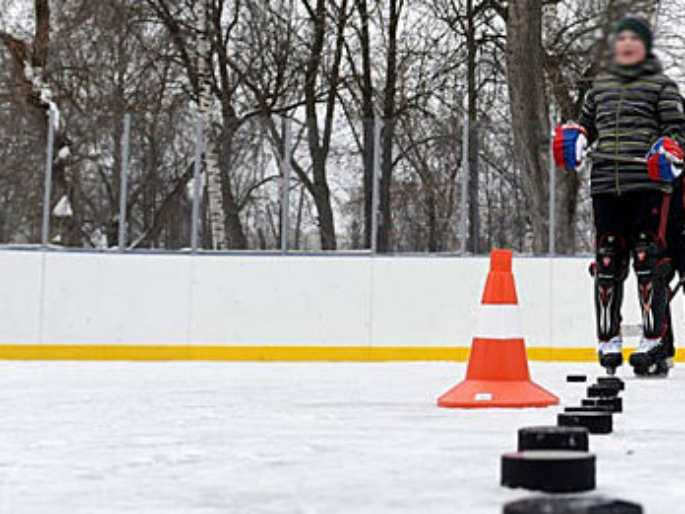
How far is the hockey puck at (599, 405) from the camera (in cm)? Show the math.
Edge pixels: (581, 405), (622, 405)
Actual size ≈ 13.7 cm
Apparent size = 622 − 581 = 41 px
Focal length ≈ 960 px
Distance from the camera = focal length × actual size ÷ apparent size = 960 × 13.7 ÷ 41 = 320.8 cm
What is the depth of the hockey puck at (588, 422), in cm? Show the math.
Edge pixels: (556, 422), (613, 423)
Actual size ≈ 15.0 cm
Apparent size = √((613 − 556)² + (423 − 422)²) = 57 px
Distance from the camera = focal length × actual size ÷ apparent size = 960 × 15.0 ÷ 57 = 252.6 cm
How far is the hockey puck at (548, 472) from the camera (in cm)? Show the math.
Edge pixels: (499, 472), (596, 472)
Actual size ≈ 15.4 cm
Apparent size = 596 − 499 = 97 px
Distance from the camera = focal length × actual size ÷ apparent size = 960 × 15.4 ÷ 97 = 152.4 cm
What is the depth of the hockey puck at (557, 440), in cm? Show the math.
Edge pixels: (517, 438), (589, 438)
Actual size ≈ 13.8 cm
Apparent size = 589 − 517 = 72 px
Distance from the camera = focal length × actual size ÷ apparent size = 960 × 13.8 ÷ 72 = 184.0 cm
